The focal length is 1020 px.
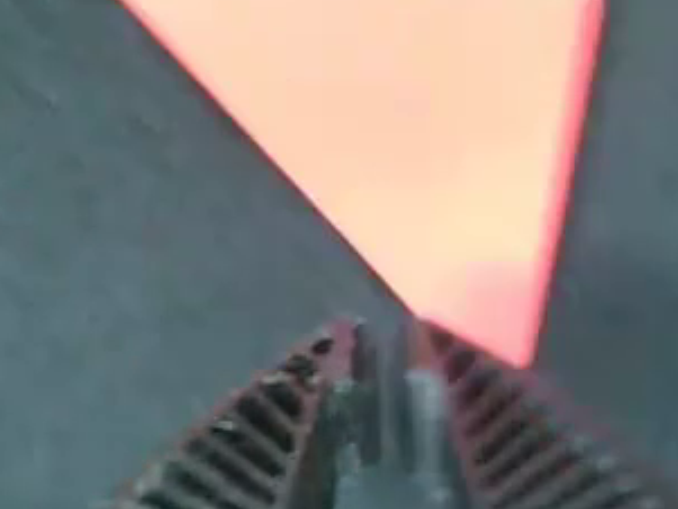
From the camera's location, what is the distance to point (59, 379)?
6.78 inches

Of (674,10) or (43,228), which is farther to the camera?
(43,228)

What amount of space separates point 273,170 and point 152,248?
23 mm

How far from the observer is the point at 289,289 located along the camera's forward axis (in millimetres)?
160

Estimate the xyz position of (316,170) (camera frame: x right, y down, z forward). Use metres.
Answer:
(-0.003, -0.012, 0.147)

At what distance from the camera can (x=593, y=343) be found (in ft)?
0.524

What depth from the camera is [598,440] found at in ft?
0.337

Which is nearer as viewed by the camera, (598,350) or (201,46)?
(201,46)

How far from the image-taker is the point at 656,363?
0.527 ft

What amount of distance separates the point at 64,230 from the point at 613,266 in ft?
0.272

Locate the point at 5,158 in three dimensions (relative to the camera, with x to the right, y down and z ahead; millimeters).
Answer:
(-47, -14, 153)

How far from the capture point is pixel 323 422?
0.116 metres

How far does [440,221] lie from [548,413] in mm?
46

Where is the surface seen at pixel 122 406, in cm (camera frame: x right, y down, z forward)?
(-3.5, 2.5, 17.4)

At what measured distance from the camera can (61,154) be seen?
15.2cm

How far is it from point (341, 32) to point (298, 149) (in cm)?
1.8

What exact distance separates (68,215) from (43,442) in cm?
4.4

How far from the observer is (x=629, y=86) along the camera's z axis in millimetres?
139

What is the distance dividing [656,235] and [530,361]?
0.095 ft

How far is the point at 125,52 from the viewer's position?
144mm
